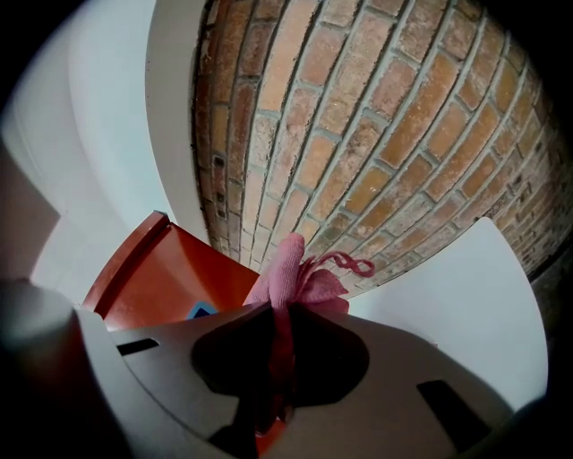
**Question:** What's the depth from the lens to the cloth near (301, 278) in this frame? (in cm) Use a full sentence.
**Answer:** The estimated depth of the cloth near (301, 278) from the camera is 10.5 centimeters.

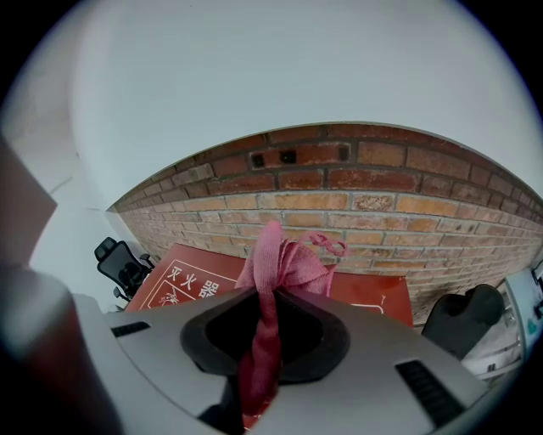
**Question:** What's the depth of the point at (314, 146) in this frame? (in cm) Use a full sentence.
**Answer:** The estimated depth of the point at (314, 146) from the camera is 24.0 centimeters.

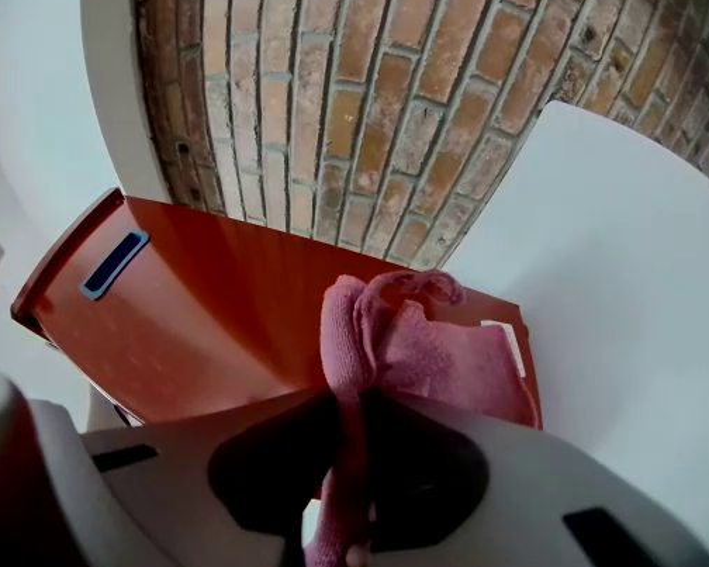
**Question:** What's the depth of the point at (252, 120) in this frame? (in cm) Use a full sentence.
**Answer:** The estimated depth of the point at (252, 120) from the camera is 29.6 centimeters.

